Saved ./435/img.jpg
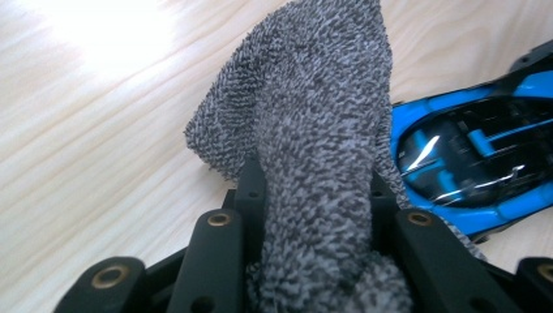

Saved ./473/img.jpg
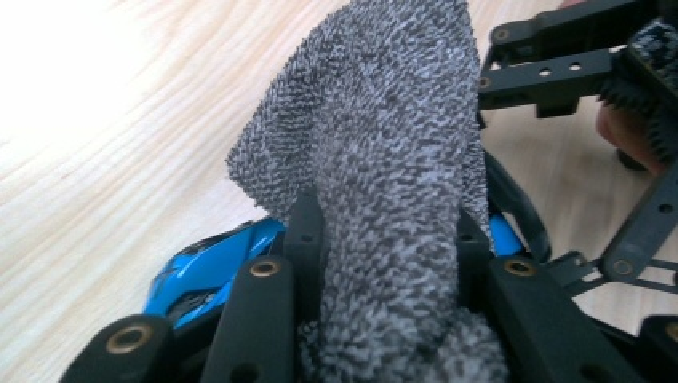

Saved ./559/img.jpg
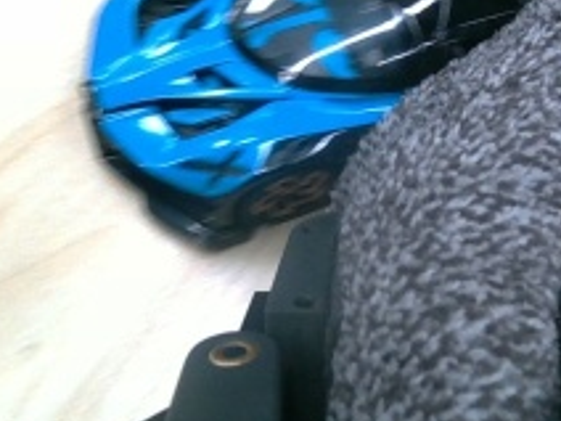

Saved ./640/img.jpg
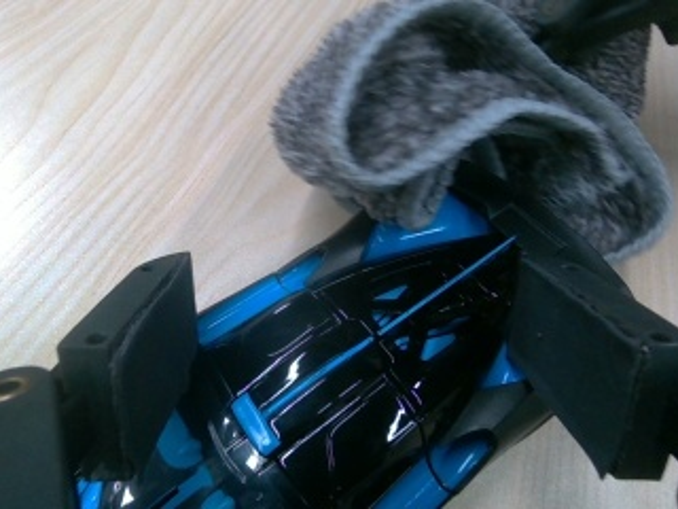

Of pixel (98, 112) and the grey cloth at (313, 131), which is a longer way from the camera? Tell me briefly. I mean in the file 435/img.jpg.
It's pixel (98, 112).
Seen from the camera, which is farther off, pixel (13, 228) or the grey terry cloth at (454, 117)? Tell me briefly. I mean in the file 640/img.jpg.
Pixel (13, 228), by depth.
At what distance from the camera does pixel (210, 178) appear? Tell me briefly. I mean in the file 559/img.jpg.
Roughly 11.2 centimetres.
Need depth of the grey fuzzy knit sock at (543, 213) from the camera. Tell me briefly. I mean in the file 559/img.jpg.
Somewhere near 6.4 centimetres.
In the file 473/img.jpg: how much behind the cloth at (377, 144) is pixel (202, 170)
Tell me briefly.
Roughly 8.7 centimetres.
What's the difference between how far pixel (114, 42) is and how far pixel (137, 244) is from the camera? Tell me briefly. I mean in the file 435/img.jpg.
Looks like 4.6 centimetres.
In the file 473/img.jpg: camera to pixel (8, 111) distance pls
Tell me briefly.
Maybe 15.8 centimetres.
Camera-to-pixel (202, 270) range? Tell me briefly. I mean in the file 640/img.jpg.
14.2 centimetres.
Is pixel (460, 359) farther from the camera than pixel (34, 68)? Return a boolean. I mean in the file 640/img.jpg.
false
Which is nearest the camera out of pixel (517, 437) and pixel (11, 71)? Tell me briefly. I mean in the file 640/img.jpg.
That would be pixel (517, 437).
